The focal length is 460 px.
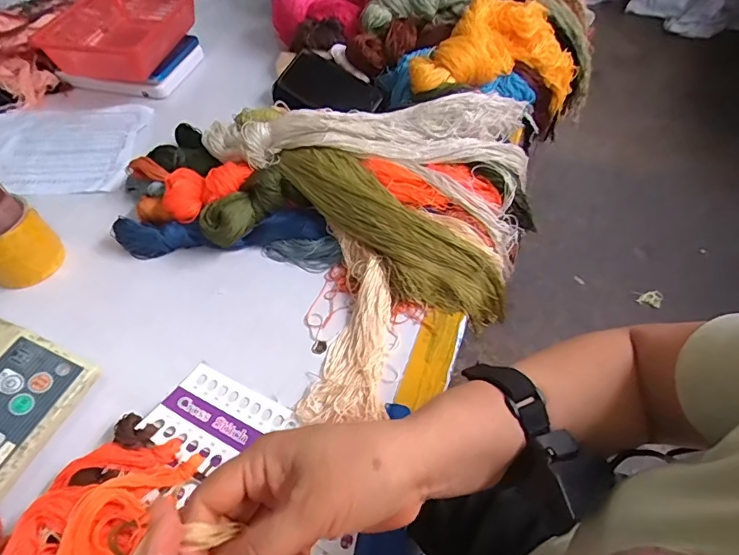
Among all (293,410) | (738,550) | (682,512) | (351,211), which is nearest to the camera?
(738,550)

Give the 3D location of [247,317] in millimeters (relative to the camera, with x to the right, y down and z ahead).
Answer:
(-137, 45, 520)

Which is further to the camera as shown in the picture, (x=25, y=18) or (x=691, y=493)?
(x=25, y=18)

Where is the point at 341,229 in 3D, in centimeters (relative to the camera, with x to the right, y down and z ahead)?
(-3.3, -5.7, 54.5)

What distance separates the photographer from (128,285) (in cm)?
55.0

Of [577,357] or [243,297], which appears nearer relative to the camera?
[577,357]

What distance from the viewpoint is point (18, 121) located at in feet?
2.438

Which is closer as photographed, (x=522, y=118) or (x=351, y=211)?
(x=351, y=211)

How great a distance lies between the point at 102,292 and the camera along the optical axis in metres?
0.545

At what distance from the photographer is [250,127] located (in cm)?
55.9

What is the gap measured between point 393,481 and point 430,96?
0.545 m

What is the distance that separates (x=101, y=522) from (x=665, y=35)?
9.559ft

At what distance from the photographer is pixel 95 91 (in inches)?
32.15

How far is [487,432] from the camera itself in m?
0.277

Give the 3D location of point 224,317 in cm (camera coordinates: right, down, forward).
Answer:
(-16.2, 4.5, 51.8)

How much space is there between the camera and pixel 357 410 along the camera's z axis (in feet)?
1.433

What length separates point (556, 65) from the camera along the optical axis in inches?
29.75

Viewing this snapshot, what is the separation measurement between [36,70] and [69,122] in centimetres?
16.1

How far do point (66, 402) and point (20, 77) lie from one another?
0.658 meters

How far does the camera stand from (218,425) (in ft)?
1.434

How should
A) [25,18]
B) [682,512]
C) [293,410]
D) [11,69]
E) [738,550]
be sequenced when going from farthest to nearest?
1. [25,18]
2. [11,69]
3. [293,410]
4. [682,512]
5. [738,550]

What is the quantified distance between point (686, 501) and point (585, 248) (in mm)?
1358

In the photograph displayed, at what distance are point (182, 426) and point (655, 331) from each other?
0.409 metres
